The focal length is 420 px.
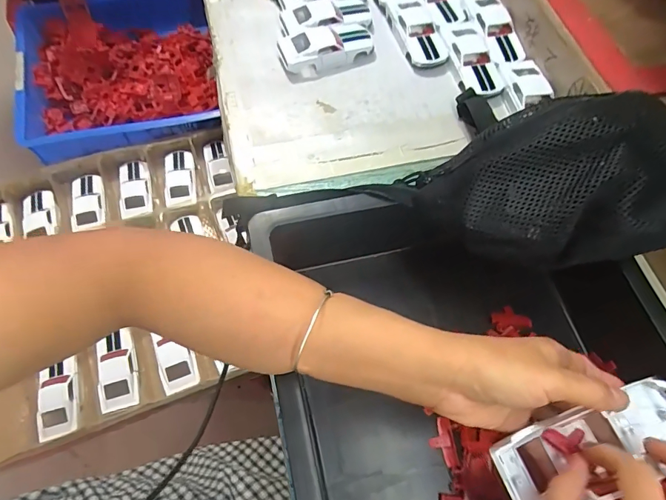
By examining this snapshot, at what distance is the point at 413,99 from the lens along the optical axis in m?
0.55

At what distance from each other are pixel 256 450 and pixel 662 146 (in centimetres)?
53.0

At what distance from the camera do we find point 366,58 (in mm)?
569

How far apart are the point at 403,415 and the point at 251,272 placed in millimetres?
206

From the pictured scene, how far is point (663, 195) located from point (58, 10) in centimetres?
108.7

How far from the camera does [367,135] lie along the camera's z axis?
51.7 centimetres

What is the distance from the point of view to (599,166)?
294mm

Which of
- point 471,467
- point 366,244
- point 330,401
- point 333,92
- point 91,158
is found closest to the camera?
point 471,467

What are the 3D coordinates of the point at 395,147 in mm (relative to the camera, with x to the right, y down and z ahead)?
(77, -126, 508)

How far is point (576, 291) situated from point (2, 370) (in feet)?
1.69

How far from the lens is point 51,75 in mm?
802

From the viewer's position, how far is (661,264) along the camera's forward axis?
1.379ft

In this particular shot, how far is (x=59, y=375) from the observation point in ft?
1.97

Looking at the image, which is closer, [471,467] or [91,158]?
[471,467]

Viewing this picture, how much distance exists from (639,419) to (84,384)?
65.4cm

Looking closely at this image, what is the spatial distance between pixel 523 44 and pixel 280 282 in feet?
1.67

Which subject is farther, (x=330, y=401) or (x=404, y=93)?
(x=404, y=93)

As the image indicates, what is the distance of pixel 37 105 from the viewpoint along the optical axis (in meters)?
0.81

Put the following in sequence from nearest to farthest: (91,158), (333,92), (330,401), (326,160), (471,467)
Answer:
(471,467)
(330,401)
(326,160)
(333,92)
(91,158)

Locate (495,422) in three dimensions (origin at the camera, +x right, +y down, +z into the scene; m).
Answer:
(0.112, 0.119, 0.287)

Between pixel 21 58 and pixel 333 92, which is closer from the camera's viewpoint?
pixel 333 92

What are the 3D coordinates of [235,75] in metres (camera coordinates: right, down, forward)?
(-0.130, -0.232, 0.555)

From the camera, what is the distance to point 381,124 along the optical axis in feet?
1.74
